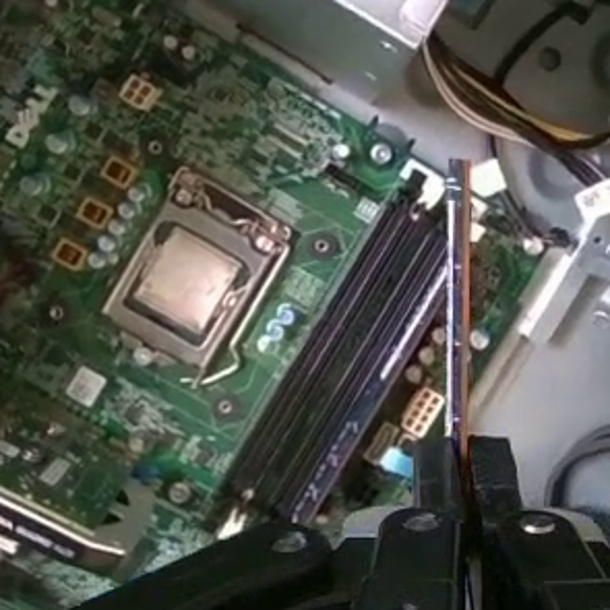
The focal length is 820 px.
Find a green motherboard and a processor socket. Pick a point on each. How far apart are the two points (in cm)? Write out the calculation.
Green motherboard: pixel (75, 307), depth ~ 32.0 cm
Processor socket: pixel (209, 259), depth ~ 31.8 cm
Difference across the image ~ 5.6 cm
Depth difference = 32.0 - 31.8 = 0.2 cm
Total distance = sqrt(difference across the image**2 + depth difference**2) = sqrt(5.6**2 + 0.2**2) = 5.6 cm
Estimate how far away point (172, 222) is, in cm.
31.6
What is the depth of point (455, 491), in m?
0.139
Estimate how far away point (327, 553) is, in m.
0.107
